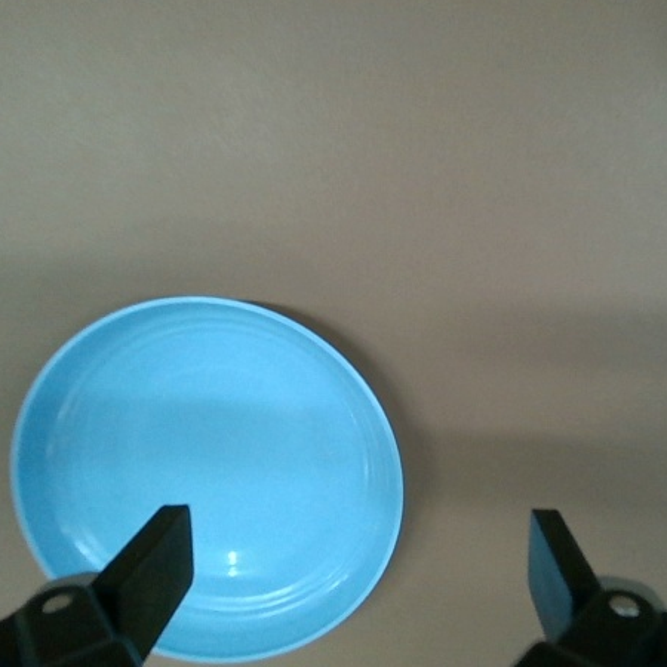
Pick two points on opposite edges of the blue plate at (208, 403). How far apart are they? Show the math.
True size ≈ 19.9 cm
Edges: (49, 362), (373, 587)
Apparent size = √((373 - 49)² + (587 - 362)²) = 394 px
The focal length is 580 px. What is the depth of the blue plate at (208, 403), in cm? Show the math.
Distance = focal length × true size / apparent size = 580 × 19.9 / 394 = 29.3 cm
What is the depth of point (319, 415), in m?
0.297
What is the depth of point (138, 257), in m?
0.292
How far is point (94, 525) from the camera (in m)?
0.309
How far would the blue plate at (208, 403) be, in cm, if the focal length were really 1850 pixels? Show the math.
Distance = focal length × true size / apparent size = 1850 × 19.9 / 394 = 93.4 cm
